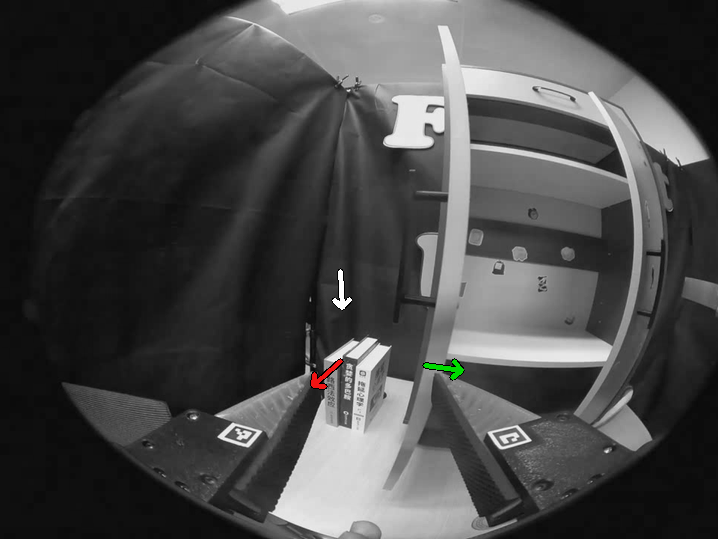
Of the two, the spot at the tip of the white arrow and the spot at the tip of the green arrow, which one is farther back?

the spot at the tip of the white arrow

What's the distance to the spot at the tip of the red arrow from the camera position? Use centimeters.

12.8 centimetres

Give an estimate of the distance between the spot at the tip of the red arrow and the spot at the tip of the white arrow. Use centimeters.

66.9 centimetres

